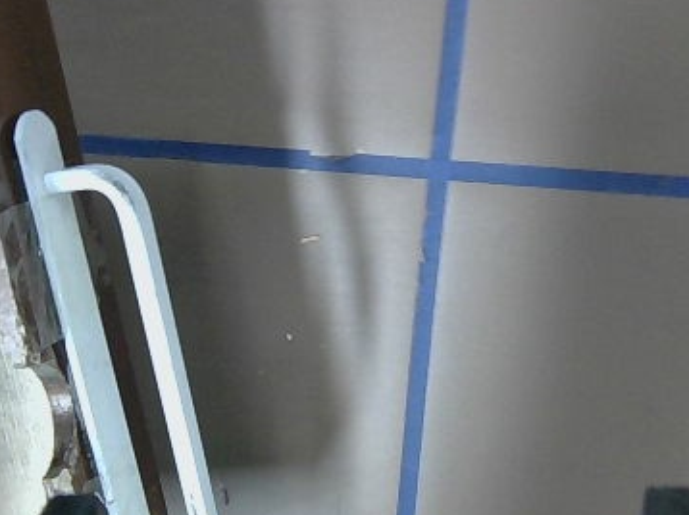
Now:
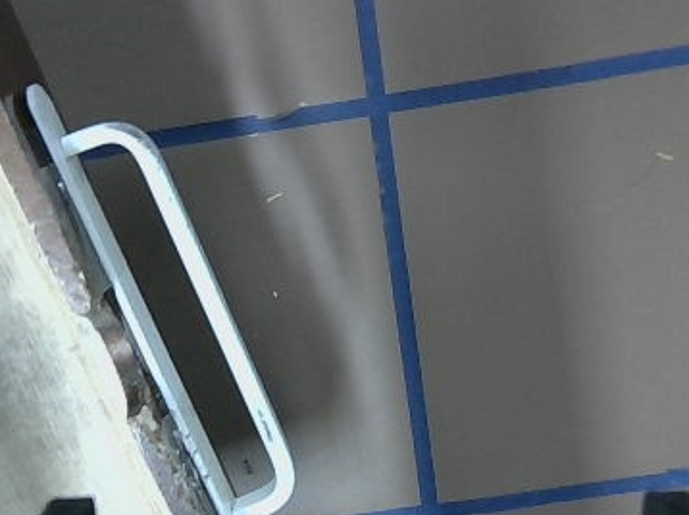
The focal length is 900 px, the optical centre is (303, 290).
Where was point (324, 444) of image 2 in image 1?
[305, 495]
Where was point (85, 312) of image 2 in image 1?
[22, 364]
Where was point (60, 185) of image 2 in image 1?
[32, 224]
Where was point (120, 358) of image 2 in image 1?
[57, 411]
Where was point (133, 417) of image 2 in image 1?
[50, 479]
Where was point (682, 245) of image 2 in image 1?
out of view
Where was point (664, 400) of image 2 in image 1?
out of view
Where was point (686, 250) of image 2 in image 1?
out of view
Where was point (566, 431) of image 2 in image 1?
out of view
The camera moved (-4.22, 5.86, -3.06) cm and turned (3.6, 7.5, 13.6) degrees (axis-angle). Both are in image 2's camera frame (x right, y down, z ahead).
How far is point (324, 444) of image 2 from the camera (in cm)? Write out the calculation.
In image 1: (305, 495)
Lens distortion: small
Corrected for the turn = (305, 495) rotated by (-3.6, -7.5, -13.6) degrees = (243, 564)
Disparity in y = 564 - 444 = 120 px
Pixels from centre = 564 - 290 = 274 px
Depth = (focal length * move down - pixels from centre * move ahead) / disparity = (900 * 5.86 - 274 * (-3.06)) / 120 = (5274 - (-838.44)) / 120 = 6112.44 / 120 = 50.9 cm
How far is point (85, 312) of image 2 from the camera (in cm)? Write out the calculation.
In image 1: (22, 364)
Lens distortion: small
Corrected for the turn = (22, 364) rotated by (-3.6, -7.5, -13.6) degrees = (-82, 509)
Disparity in y = 509 - 312 = 197 px
Pixels from centre = 509 - 290 = 219 px
Depth = (focal length * move down - pixels from centre * move ahead) / disparity = (900 * 5.86 - 219 * (-3.06)) / 197 = (5274 - (-670.14)) / 197 = 5944.14 / 197 = 30.2 cm
